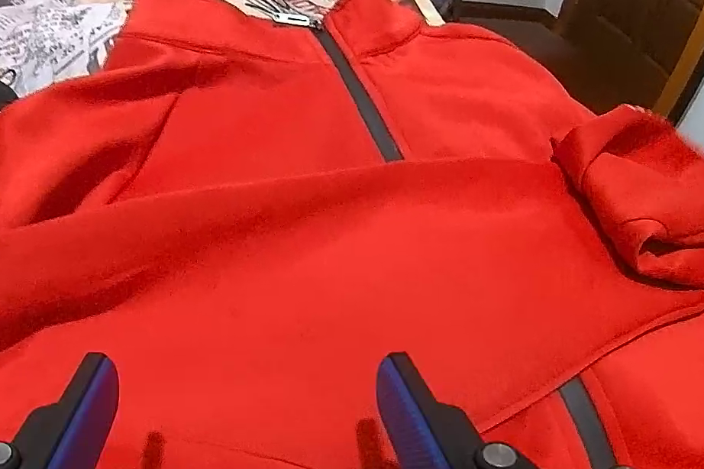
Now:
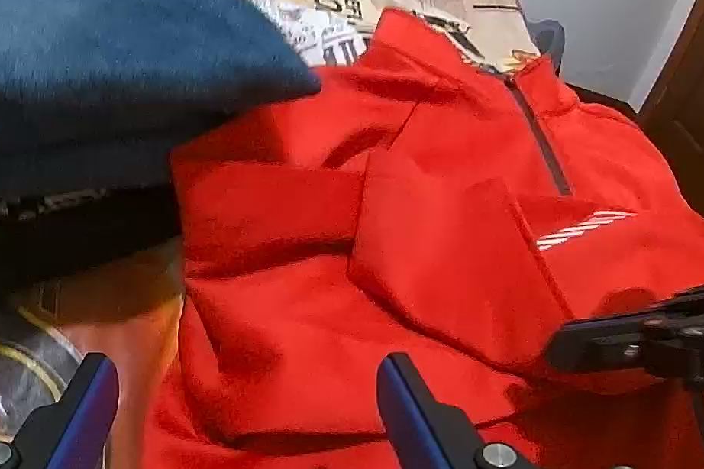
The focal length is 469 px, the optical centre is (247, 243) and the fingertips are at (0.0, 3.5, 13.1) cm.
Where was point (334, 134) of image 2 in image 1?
[51, 173]
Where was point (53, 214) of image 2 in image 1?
out of view
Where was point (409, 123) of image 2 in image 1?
[168, 122]
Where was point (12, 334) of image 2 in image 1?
out of view
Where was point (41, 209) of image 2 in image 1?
out of view
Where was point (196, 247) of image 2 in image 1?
out of view
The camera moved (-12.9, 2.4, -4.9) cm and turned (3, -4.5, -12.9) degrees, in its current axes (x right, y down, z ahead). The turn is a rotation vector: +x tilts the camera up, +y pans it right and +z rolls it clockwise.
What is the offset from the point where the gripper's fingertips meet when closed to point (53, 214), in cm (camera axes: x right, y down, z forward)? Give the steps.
In image 1: out of view, so can't triangulate
Depth ≈ 25.0 cm
Right of the camera ≈ -11.0 cm
Down from the camera ≈ -1.6 cm
From the fingertips = (right, down, depth) - fingertips = (-11.0, -1.6, 25.0) - (0.0, 3.5, 13.1) = (-11.0, -5.1, 11.9) cm
Is that point where the fingertips would close? no
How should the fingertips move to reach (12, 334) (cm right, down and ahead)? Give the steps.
In image 1: out of view, so can't triangulate
Depth ≈ 26.1 cm
Right of the camera ≈ -14.6 cm
Down from the camera ≈ 5.6 cm
From the fingertips = (right, down, depth) - fingertips = (-14.6, 5.6, 26.1) - (0.0, 3.5, 13.1) = (-14.6, 2.1, 13.0) cm
Is that point where the fingertips would close? no
